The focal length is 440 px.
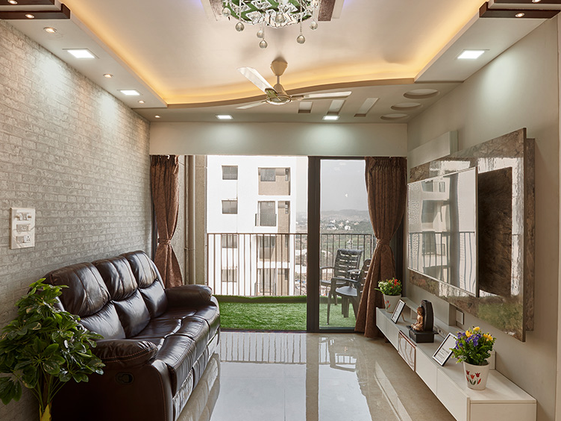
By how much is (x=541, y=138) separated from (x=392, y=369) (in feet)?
8.49

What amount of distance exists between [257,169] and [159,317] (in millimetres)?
3880

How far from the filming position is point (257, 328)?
5707 mm

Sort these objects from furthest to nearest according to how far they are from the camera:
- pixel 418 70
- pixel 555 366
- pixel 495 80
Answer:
pixel 418 70 > pixel 495 80 > pixel 555 366

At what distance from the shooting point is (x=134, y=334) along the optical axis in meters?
3.64

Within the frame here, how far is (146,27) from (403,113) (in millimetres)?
2943

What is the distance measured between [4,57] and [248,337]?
388 centimetres

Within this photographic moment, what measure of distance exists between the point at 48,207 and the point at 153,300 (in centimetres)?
157

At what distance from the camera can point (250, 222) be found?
25.2 feet

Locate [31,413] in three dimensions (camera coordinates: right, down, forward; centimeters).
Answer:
(-170, 139, 296)

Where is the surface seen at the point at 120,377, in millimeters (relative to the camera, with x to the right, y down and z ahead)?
(-1005, 1047, 2725)

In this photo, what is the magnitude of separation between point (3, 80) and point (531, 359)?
11.8 ft

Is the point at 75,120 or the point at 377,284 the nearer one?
the point at 75,120

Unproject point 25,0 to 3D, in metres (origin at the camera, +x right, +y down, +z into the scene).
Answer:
(-1.35, -1.11, 2.29)

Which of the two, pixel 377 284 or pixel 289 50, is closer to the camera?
pixel 289 50

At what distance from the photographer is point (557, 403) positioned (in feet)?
7.92

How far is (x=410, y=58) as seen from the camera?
3595mm

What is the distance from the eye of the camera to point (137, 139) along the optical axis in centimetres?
494

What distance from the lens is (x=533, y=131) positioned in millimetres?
2648

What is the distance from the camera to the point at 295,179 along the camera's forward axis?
7762mm

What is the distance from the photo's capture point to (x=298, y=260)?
7.67 metres

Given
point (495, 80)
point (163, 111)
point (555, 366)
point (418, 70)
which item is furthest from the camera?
point (163, 111)

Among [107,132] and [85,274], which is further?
[107,132]
